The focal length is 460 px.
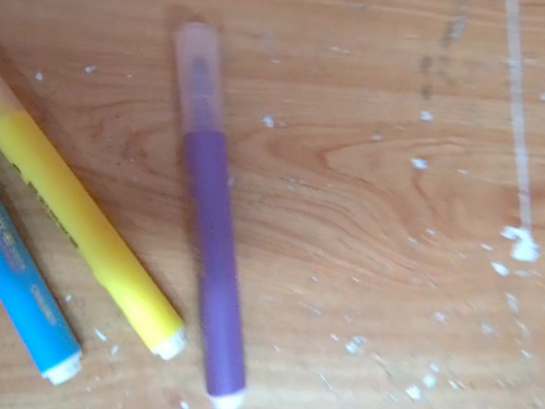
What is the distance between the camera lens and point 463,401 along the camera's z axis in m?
0.19

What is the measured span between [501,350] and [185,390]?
135 millimetres

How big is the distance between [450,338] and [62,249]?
6.34 inches

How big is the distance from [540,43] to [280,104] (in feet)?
0.38

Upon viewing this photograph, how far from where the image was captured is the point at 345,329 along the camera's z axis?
0.613 feet

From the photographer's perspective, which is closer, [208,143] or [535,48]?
[208,143]

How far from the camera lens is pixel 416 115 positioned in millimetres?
195

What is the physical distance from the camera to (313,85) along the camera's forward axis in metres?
0.19

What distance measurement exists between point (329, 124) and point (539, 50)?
0.315 ft

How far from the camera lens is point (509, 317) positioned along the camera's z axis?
0.19 meters

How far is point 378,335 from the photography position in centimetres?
18.8

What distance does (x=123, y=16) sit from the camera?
0.19 metres

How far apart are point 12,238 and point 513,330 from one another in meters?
0.20

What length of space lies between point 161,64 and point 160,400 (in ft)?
0.40

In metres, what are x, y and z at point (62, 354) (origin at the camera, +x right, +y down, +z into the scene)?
(-0.076, 0.051, 0.166)

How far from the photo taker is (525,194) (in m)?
0.20

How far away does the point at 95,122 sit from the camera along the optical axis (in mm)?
185

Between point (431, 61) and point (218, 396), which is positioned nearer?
point (218, 396)

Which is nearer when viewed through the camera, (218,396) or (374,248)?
(218,396)

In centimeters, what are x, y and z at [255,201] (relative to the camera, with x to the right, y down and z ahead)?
(-0.6, 0.0, 18.7)

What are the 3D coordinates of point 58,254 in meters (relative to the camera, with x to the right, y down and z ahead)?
(-0.082, 0.019, 0.180)
